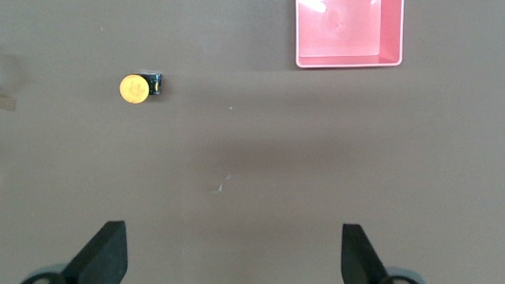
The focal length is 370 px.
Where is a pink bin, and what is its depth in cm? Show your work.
Location: (349, 24)
Edges: (297, 26), (402, 24)
Apparent size = √((402 − 297)² + (26 − 24)²) = 105 px
Real size ≈ 15.1 cm
Distance = focal length × real size / apparent size = 370 × 15.1 / 105 = 53.2 cm
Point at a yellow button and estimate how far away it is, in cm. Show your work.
Location: (134, 85)
Edges: (119, 89), (149, 89)
Apparent size = 149 − 119 = 30 px
Real size ≈ 4.0 cm
Distance = focal length × real size / apparent size = 370 × 4.0 / 30 = 49.3 cm
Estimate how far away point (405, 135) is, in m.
0.59
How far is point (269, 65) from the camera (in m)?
0.57
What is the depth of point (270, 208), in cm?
60.7
